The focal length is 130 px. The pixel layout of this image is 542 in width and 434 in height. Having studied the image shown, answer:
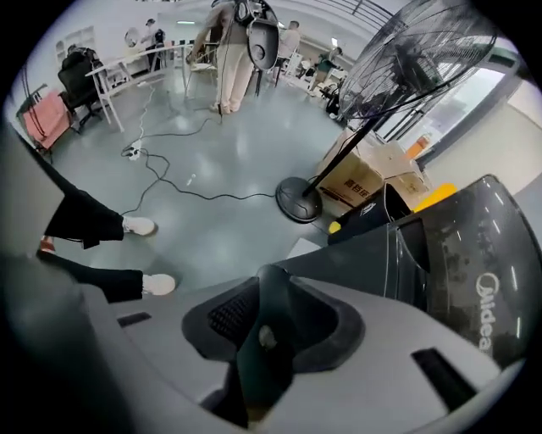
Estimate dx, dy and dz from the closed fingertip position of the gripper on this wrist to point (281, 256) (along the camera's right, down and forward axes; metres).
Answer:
(0.068, 0.215, 0.705)

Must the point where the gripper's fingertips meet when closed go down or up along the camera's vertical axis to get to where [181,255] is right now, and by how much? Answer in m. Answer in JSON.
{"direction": "down", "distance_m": 0.179}

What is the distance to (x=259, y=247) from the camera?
0.79m

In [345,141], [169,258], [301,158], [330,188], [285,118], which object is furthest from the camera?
[285,118]

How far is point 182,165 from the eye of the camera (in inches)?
33.23

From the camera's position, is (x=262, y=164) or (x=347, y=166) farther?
(x=262, y=164)

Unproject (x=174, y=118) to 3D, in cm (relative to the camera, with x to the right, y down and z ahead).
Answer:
(-108.1, -107.9, 101.2)

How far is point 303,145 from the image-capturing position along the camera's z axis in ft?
4.63

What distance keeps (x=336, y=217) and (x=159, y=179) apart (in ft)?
4.88

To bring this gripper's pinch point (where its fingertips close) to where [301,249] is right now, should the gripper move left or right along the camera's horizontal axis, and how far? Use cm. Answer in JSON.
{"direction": "right", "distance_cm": 20.7}

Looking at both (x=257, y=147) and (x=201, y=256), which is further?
(x=257, y=147)

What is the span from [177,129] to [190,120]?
198 mm

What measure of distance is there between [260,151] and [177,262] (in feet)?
3.65

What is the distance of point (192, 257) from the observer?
2.131 feet

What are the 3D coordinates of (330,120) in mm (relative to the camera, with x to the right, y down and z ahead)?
(1231, -1991, 2201)

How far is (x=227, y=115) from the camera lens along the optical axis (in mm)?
1250

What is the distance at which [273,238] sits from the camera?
845mm

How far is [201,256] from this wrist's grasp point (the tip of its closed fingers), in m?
0.71

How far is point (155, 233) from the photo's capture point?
2.037 feet

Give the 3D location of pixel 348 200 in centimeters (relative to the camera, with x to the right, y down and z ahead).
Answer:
(69.7, -13.6, 106.6)

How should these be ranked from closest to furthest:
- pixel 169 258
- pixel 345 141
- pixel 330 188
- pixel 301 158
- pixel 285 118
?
pixel 169 258 < pixel 345 141 < pixel 330 188 < pixel 301 158 < pixel 285 118

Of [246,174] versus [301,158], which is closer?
[246,174]

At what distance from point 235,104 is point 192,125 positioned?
1.900ft

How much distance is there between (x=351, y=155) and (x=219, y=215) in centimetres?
97.1

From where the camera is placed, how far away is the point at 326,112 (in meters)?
2.42

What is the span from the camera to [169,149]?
0.86m

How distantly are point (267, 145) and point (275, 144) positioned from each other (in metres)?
0.10
